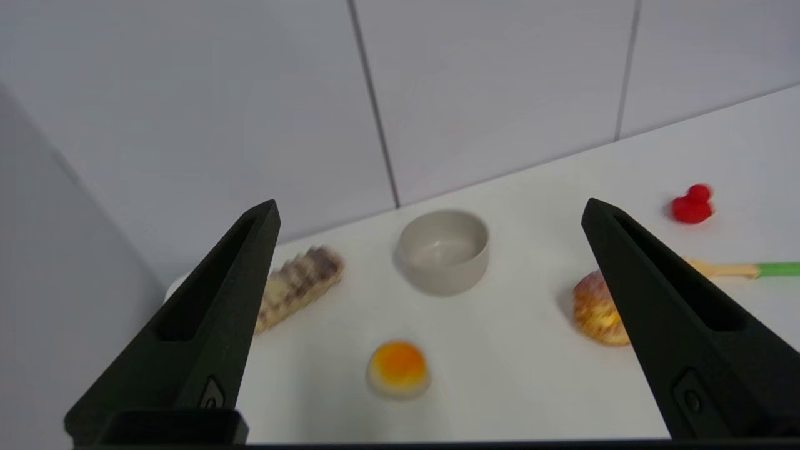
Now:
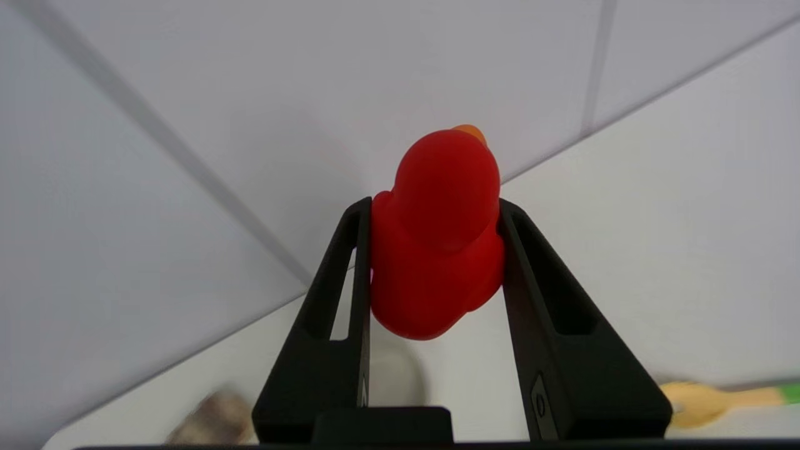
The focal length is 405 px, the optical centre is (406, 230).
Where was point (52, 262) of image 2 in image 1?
[258, 110]
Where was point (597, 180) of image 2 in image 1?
[624, 161]
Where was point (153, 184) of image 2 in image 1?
[335, 70]
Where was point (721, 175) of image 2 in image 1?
[722, 161]
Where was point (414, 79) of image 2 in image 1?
[503, 45]
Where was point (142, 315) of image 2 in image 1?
[281, 182]
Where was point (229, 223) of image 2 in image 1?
[364, 119]
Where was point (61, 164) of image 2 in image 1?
[299, 38]
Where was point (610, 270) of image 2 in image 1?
[631, 207]
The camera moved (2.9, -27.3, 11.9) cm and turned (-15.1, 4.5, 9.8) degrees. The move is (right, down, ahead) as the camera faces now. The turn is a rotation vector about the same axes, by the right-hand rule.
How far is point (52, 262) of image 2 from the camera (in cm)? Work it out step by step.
Match in image 1: (258, 110)
Lens distortion: small
With the camera's turn undone = (258, 110) rotated by (15.1, -4.5, -9.8) degrees = (169, 10)
Disparity in y = 10 − 262 = -252 px
Pixels from centre = 10 − 230 = -220 px
Depth = (focal length × move down − pixels from centre × move ahead) ÷ disparity = (405 × (-27.3) − (-220) × 11.9) ÷ (-252) = (-11056.5 − (-2618)) ÷ (-252) = -8438.5 ÷ (-252) = 33.5 cm
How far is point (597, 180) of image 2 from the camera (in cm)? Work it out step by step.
Match in image 1: (624, 161)
Lens distortion: small
With the camera's turn undone = (624, 161) rotated by (15.1, -4.5, -9.8) degrees = (578, 12)
Disparity in y = 12 − 180 = -168 px
Pixels from centre = 12 − 230 = -218 px
Depth = (focal length × move down − pixels from centre × move ahead) ÷ disparity = (405 × (-27.3) − (-218) × 11.9) ÷ (-168) = (-11056.5 − (-2594.2)) ÷ (-168) = -8462.3 ÷ (-168) = 50.4 cm
